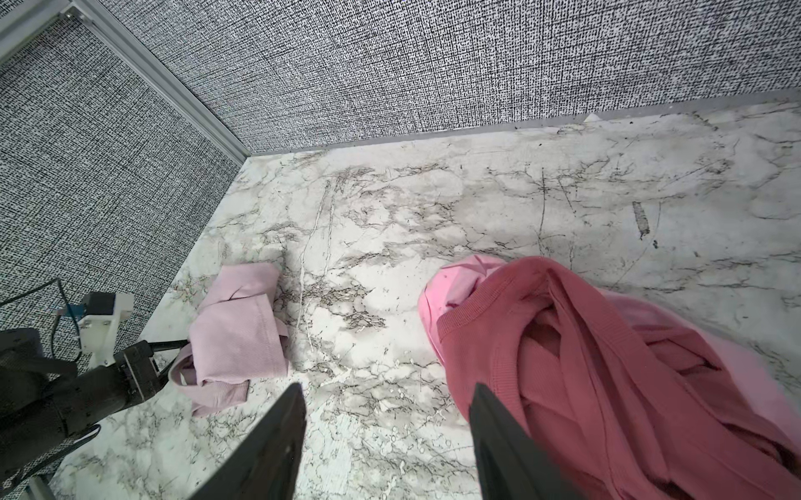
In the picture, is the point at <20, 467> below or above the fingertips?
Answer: below
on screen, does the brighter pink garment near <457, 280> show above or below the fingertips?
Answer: above
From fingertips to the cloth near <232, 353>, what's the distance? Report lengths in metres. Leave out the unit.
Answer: 0.356
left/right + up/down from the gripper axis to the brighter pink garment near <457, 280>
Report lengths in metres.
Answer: right by 0.079, down by 0.090
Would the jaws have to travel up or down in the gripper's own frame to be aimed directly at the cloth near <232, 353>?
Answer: down
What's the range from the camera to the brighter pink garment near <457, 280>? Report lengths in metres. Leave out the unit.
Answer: 0.312
